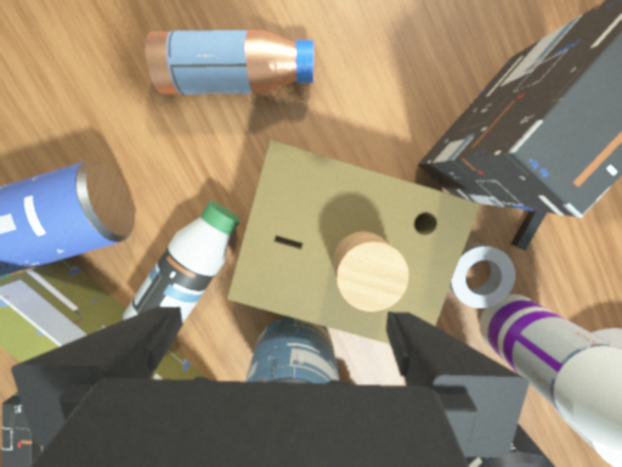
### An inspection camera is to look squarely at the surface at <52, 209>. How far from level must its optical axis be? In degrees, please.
86 degrees

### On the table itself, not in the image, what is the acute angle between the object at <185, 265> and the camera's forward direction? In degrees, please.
37 degrees

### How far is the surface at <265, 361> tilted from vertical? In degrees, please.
0 degrees

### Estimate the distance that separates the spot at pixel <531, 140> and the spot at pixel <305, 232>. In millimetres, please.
143 millimetres

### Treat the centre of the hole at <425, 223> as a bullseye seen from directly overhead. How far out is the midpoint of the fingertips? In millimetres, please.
96 millimetres

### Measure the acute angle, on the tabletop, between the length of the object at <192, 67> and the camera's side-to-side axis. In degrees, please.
1 degree

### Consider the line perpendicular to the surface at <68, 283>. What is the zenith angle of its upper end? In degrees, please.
90 degrees

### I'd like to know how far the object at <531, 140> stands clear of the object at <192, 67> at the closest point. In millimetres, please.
110 millimetres

